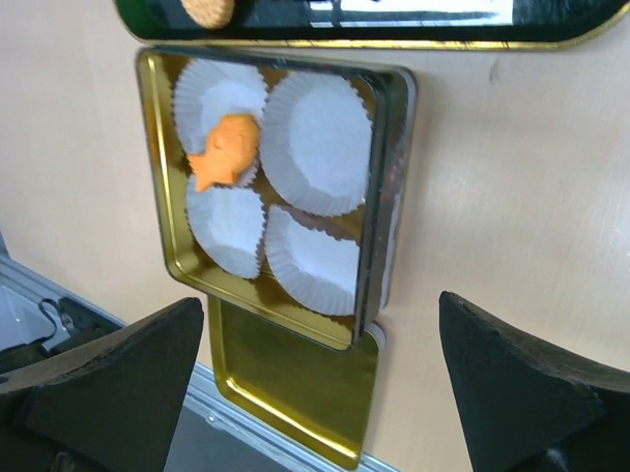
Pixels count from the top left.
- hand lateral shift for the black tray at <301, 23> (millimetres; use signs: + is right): -13
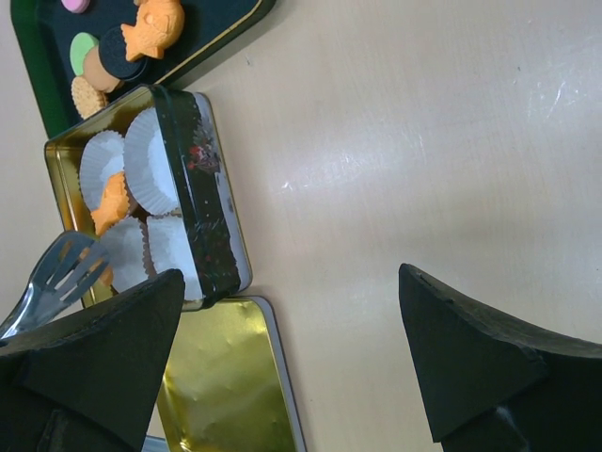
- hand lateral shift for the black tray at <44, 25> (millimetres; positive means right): -272
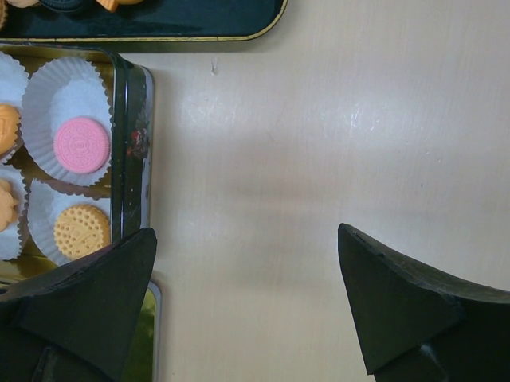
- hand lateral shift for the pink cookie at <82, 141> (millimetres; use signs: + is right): -130
